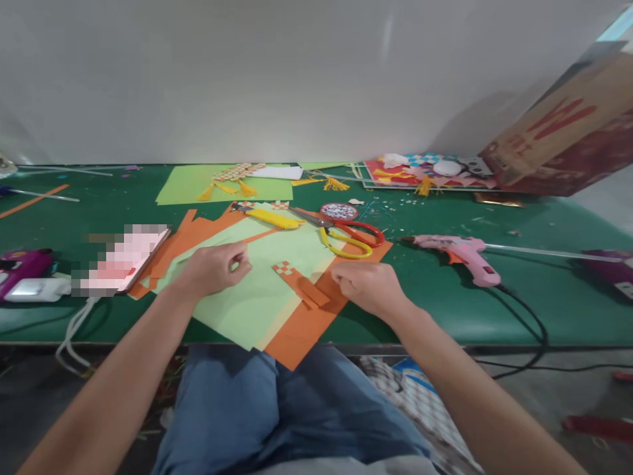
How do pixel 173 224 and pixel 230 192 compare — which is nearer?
pixel 173 224

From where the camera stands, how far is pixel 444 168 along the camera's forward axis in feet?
1.837

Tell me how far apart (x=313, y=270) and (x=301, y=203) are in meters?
0.211

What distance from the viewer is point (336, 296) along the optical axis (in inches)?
11.86

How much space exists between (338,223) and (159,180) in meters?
0.465

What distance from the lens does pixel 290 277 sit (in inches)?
12.50

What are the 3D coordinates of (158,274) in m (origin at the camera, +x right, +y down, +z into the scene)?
(-0.244, 0.076, 0.292)

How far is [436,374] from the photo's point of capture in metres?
0.244

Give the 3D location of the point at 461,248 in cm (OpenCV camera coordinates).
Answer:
(22.2, 2.4, 38.0)

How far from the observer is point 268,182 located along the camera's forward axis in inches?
20.24

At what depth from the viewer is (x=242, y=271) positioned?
0.270 m

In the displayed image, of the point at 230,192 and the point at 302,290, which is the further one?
the point at 230,192

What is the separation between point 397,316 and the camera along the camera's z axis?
25.6cm

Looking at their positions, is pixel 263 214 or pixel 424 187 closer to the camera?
pixel 263 214

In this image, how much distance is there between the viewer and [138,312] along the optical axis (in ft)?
0.823

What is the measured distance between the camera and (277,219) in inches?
15.73

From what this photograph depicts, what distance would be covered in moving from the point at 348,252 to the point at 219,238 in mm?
228

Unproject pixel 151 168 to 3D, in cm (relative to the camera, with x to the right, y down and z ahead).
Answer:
(-44.7, -25.2, 51.3)

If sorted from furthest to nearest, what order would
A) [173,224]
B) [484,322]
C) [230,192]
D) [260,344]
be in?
[230,192]
[173,224]
[484,322]
[260,344]

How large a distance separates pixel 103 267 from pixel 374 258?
1.482 ft

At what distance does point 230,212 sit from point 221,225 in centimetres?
4.7

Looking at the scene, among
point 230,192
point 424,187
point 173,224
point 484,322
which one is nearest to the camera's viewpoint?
point 484,322

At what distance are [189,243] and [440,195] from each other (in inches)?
21.70
